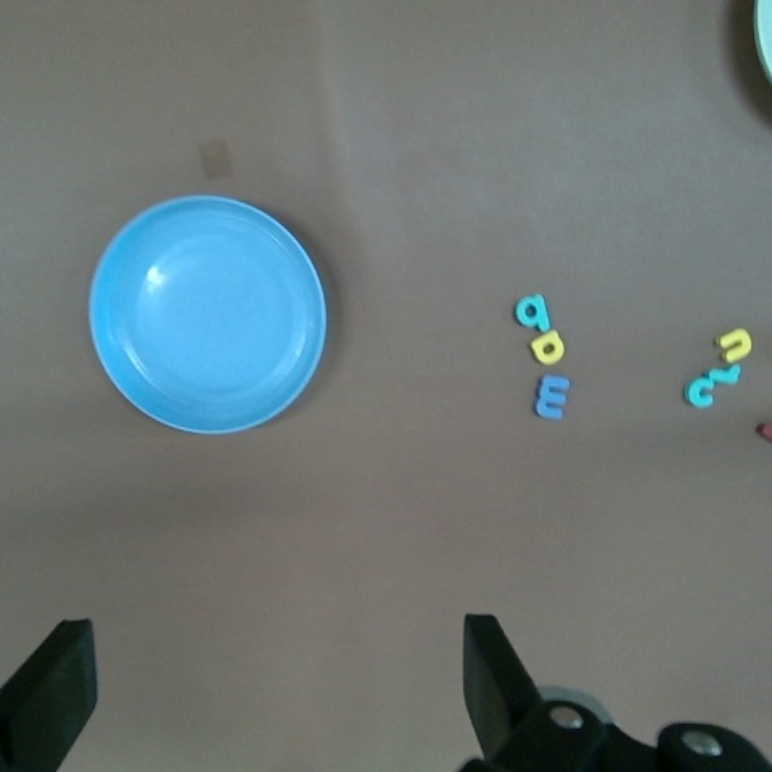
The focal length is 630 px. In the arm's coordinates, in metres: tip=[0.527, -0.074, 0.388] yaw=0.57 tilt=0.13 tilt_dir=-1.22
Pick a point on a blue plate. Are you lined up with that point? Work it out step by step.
Blue plate: pixel (208, 312)
Going straight down, the gripper lands at: (322, 369)
Gap right in the picture ≈ -0.097 m
Gap up in the picture ≈ 0.051 m
Picture right, in the arm's axes = (cos(yaw), sin(yaw)) = (cos(0.57), sin(0.57)) = (0.842, 0.540)
Picture up, in the arm's axes = (-sin(yaw), cos(yaw)) = (-0.540, 0.842)
Move = gap right × picture right + gap up × picture up = -0.097 × (0.842, 0.540) + 0.051 × (-0.540, 0.842) = (-0.109, -0.009) m
Goal = tip + move = (0.527, -0.074) + (-0.109, -0.009) = (0.418, -0.083) m
Length of the move = √((-0.109)² + (-0.009)²) = 0.109 m
Lined up (within 0.02 m)? 0.109 ≥ 0.02, so no
